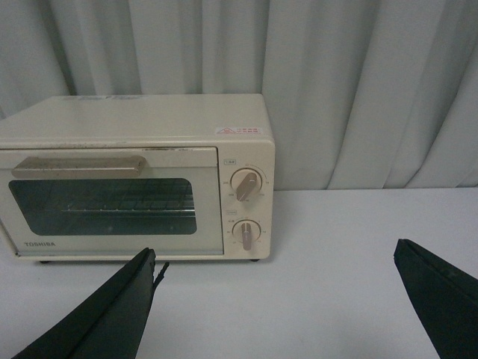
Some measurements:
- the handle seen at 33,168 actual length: 132 millimetres
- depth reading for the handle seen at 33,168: 308 millimetres
